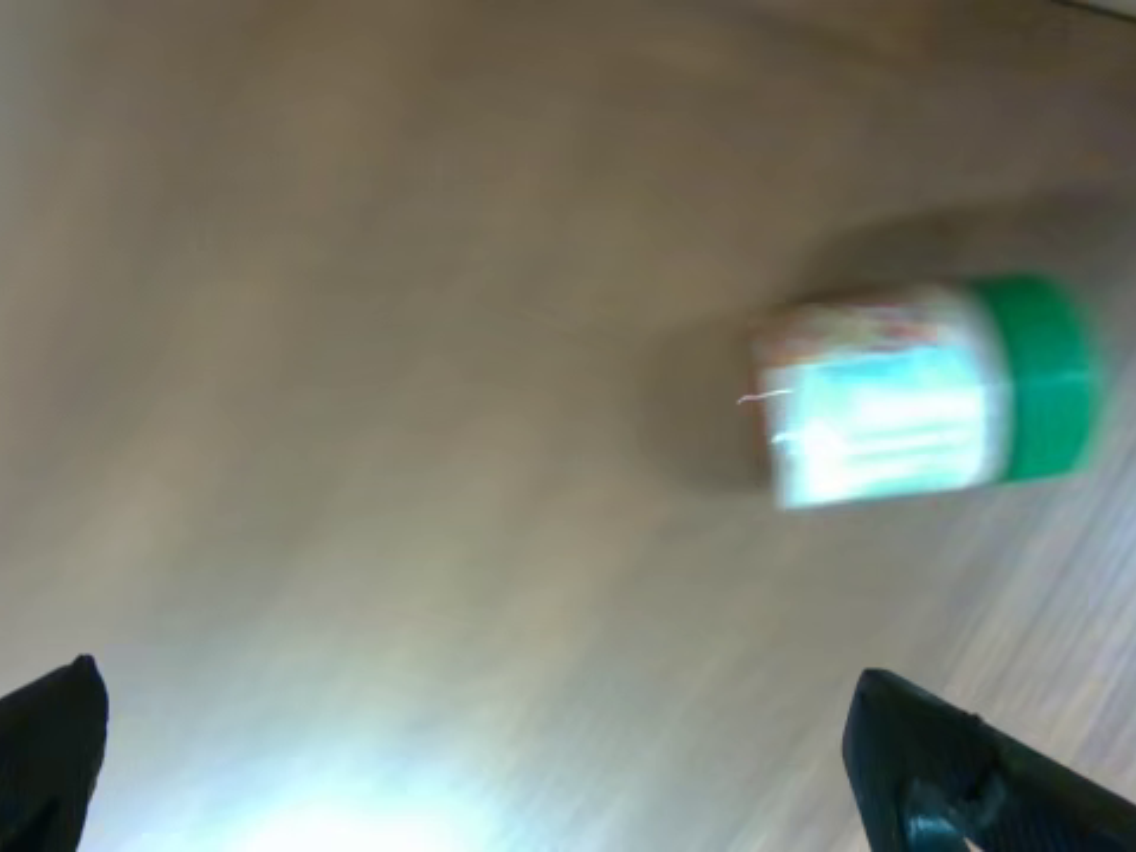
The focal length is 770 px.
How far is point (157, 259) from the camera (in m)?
0.40
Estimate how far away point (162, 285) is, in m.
0.40
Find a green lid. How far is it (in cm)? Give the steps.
Position in the image: (1047, 351)
Edge pixels: (1024, 273), (1058, 471)
Span in pixels = √((1058 − 1024)² + (471 − 273)²) = 201 px
Real span ≈ 7.0 cm
Distance = focal length × real span / span in pixels = 770 × 7.0 / 201 = 26.8 cm
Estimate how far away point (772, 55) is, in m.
0.31
